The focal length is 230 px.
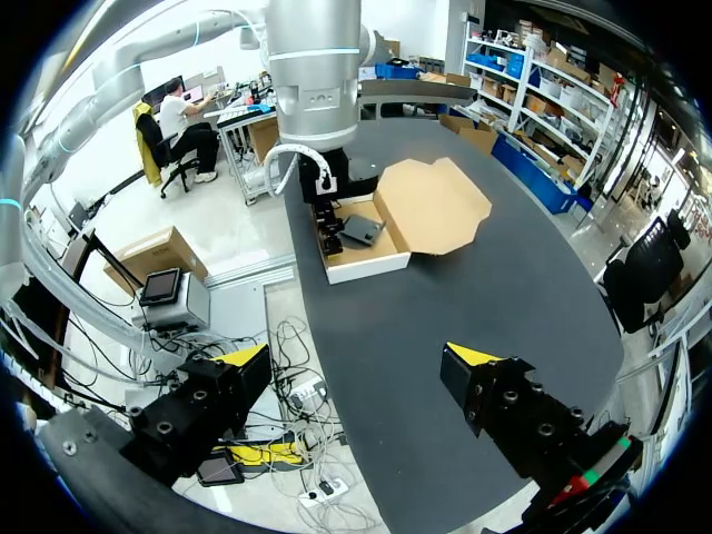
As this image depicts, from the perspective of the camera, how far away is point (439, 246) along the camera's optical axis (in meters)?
0.382

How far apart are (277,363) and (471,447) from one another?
94.5 centimetres

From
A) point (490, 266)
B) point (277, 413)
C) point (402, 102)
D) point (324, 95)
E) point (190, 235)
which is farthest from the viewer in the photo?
point (402, 102)

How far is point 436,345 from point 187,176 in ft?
9.765

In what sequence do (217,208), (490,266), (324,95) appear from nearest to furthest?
1. (324,95)
2. (490,266)
3. (217,208)

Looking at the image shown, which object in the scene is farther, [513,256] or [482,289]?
[513,256]

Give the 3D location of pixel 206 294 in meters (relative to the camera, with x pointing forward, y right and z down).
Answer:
(1.051, -0.807, 0.142)

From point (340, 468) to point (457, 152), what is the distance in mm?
1326

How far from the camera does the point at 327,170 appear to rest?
25.4 centimetres

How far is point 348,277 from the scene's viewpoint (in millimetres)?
394

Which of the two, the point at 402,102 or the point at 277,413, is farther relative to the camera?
the point at 402,102

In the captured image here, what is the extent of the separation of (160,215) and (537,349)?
2765 millimetres

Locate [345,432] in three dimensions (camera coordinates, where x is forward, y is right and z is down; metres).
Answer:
(0.263, -0.018, 0.225)

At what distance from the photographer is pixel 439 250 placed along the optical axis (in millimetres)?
373

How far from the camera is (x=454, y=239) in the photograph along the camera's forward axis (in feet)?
1.260

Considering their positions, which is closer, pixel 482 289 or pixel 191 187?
pixel 482 289

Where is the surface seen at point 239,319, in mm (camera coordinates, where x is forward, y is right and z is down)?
(1043, -592, 261)

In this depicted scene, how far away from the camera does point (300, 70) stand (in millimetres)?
169

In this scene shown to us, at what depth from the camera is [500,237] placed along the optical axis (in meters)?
0.464

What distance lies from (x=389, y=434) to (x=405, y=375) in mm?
91

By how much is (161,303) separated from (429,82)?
8.348ft

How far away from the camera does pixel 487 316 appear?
35.6 cm

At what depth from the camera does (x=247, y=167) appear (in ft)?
5.533
